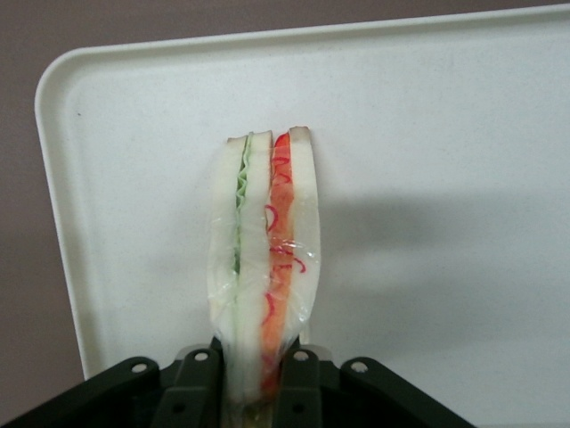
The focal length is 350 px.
Teleop here, how wide is the sandwich so I can set the jaws? Tell me briefly.
=> Roughly 0.046 m.
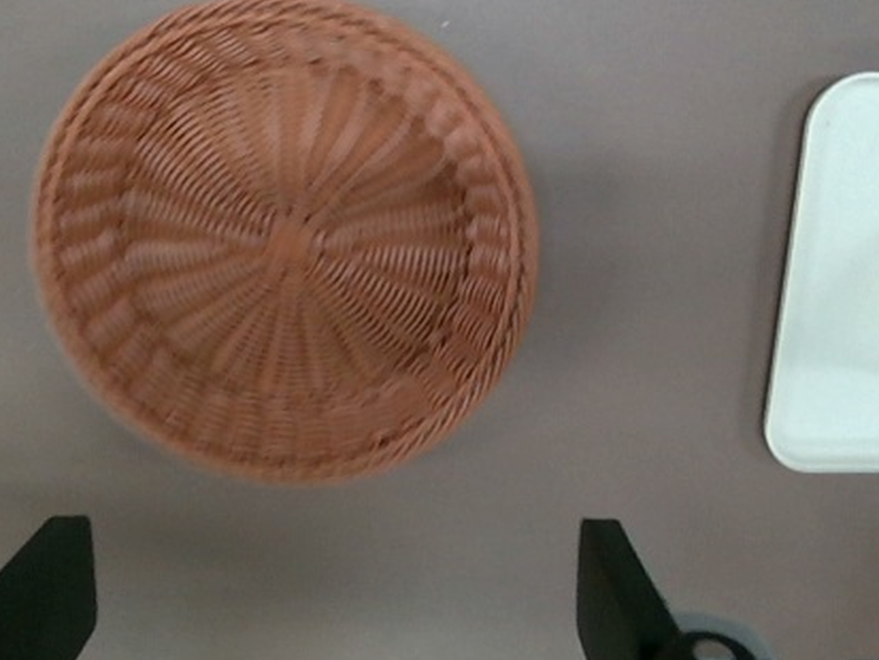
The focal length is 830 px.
Teleop here, how wide is the basket so I can set the jaws? Tell me briefly.
=> Roughly 0.291 m.
